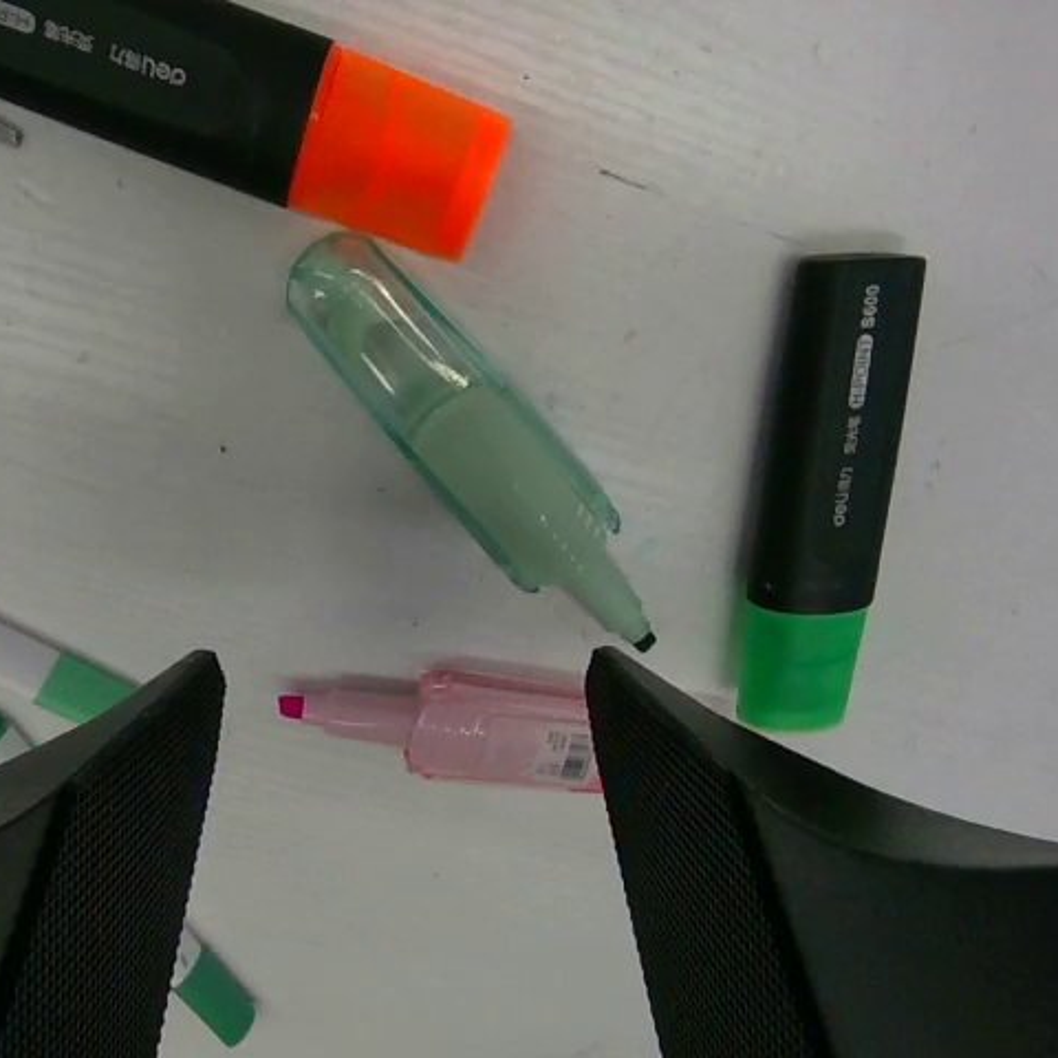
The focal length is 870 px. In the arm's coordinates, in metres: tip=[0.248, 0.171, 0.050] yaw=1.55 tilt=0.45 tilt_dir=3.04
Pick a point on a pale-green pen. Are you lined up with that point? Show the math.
Pale-green pen: at (461, 441)
Where the gripper would land: (398, 539)
Error right in the picture ≈ 0.012 m
Error up in the picture ≈ 0.026 m
Picture right, in the arm's axes = (cos(yaw), sin(yaw)) = (cos(1.55), sin(1.55)) = (0.021, 1.000)
Picture up, in the arm's axes = (-sin(yaw), cos(yaw)) = (-1.000, 0.021)
Move = error right * picture right + error up * picture up = 0.012 * (0.021, 1.000) + 0.026 * (-1.000, 0.021) = (-0.026, 0.013) m
Target = tip + move = (0.248, 0.171) + (-0.026, 0.013) = (0.222, 0.184) m
Length of the move = sqrt((-0.026)^2 + 0.013^2) = 0.029 m
Lined up (within 0.02 m)? 0.029 >= 0.02, so no
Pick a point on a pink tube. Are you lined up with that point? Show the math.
Pink tube: at (494, 724)
Where the gripper would land: (398, 539)
Error right in the picture ≈ 0.022 m
Error up in the picture ≈ -0.043 m
Picture right, in the arm's axes = (cos(yaw), sin(yaw)) = (cos(1.55), sin(1.55)) = (0.021, 1.000)
Picture up, in the arm's axes = (-sin(yaw), cos(yaw)) = (-1.000, 0.021)
Move = error right * picture right + error up * picture up = 0.022 * (0.021, 1.000) + (-0.043) * (-1.000, 0.021) = (0.043, 0.021) m
Target = tip + move = (0.248, 0.171) + (0.043, 0.021) = (0.291, 0.192) m
Length of the move = sqrt(0.043^2 + 0.021^2) = 0.048 m
Lined up (within 0.02 m)? 0.048 >= 0.02, so no
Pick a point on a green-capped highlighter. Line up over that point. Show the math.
Green-capped highlighter: at (834, 508)
Where the gripper would land: (398, 539)
Error right in the picture ≈ 0.090 m
Error up in the picture ≈ 0.012 m
Picture right, in the arm's axes = (cos(yaw), sin(yaw)) = (cos(1.55), sin(1.55)) = (0.021, 1.000)
Picture up, in the arm's axes = (-sin(yaw), cos(yaw)) = (-1.000, 0.021)
Move = error right * picture right + error up * picture up = 0.090 * (0.021, 1.000) + 0.012 * (-1.000, 0.021) = (-0.010, 0.090) m
Target = tip + move = (0.248, 0.171) + (-0.010, 0.090) = (0.238, 0.261) m
Length of the move = sqrt((-0.010)^2 + 0.090^2) = 0.091 m
Lined up before the move (within 0.02 m)? 0.091 >= 0.02, so no
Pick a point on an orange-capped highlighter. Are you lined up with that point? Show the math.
Orange-capped highlighter: at (177, 91)
Where the gripper would land: (398, 539)
Error right in the picture ≈ -0.035 m
Error up in the picture ≈ 0.087 m
Picture right, in the arm's axes = (cos(yaw), sin(yaw)) = (cos(1.55), sin(1.55)) = (0.021, 1.000)
Picture up, in the arm's axes = (-sin(yaw), cos(yaw)) = (-1.000, 0.021)
Move = error right * picture right + error up * picture up = -0.035 * (0.021, 1.000) + 0.087 * (-1.000, 0.021) = (-0.088, -0.033) m
Target = tip + move = (0.248, 0.171) + (-0.088, -0.033) = (0.160, 0.138) m
Length of the move = sqrt((-0.088)^2 + (-0.033)^2) = 0.094 m
Lined up (within 0.02 m)? 0.094 >= 0.02, so no
